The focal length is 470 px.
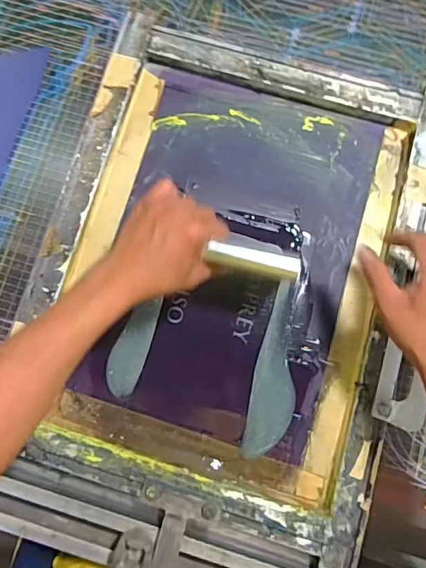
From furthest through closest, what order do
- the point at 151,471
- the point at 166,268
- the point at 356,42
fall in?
the point at 356,42, the point at 151,471, the point at 166,268

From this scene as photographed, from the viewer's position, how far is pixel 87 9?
1.970 ft

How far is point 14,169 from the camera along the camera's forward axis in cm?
58.5

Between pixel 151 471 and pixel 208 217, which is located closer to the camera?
pixel 208 217

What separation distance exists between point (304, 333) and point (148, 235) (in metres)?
0.24

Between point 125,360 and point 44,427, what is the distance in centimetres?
11.0

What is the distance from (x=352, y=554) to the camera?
1.737 feet

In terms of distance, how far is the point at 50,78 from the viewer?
23.23 inches

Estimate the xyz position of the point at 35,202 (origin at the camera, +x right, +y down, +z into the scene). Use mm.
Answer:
(-223, -104, 584)

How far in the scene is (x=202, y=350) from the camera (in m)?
0.65

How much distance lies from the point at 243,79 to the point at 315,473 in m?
0.47

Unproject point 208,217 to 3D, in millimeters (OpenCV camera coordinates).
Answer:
(-4, -65, 449)

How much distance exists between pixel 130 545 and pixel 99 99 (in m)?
0.50

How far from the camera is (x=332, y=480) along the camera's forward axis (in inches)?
21.70

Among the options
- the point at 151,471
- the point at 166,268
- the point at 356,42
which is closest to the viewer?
the point at 166,268

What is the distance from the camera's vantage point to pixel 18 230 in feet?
1.91

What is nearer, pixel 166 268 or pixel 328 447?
pixel 166 268

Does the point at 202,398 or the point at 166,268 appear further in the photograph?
the point at 202,398

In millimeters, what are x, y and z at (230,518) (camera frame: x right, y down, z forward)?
(19, 243, 533)

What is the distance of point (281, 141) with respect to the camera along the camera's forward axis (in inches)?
22.70

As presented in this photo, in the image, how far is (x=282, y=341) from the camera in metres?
0.56

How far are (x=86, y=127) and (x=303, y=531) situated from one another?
515 millimetres

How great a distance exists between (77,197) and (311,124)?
304mm
